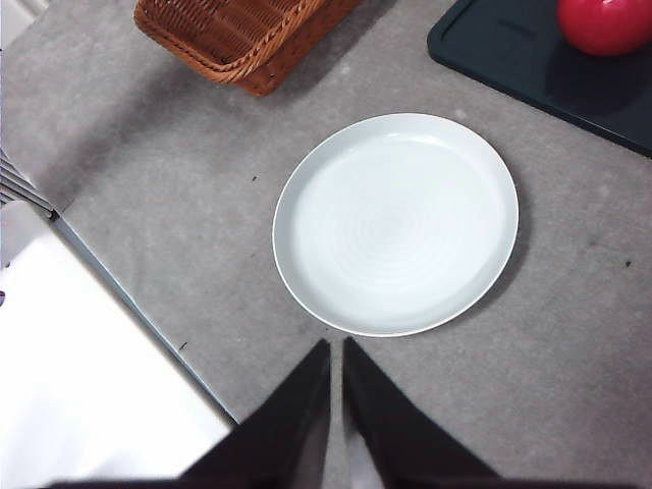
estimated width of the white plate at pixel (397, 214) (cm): 18.4
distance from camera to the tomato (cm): 32.2
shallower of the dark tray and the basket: dark tray
